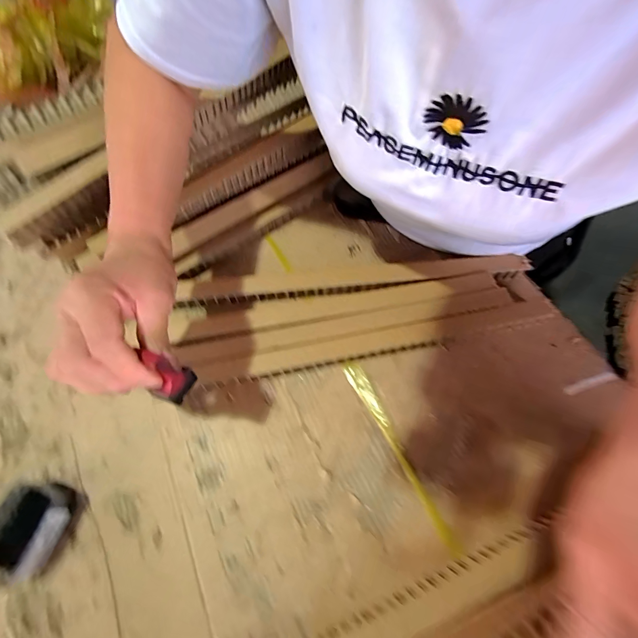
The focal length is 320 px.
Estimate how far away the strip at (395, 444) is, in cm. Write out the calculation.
Opposite edges: (348, 362), (459, 553)
Real span ≈ 24.9 cm
Span in the image = sqrt((459 - 348)^2 + (553 - 362)^2) = 221 px
Depth = focal length * real span / span in the image = 320 * 24.9 / 221 = 36.1 cm
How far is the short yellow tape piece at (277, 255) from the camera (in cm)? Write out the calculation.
Opposite edges: (267, 235), (290, 272)
Real span ≈ 6.3 cm
Span in the image = sqrt((290 - 267)^2 + (272 - 235)^2) = 44 px
Depth = focal length * real span / span in the image = 320 * 6.3 / 44 = 45.8 cm
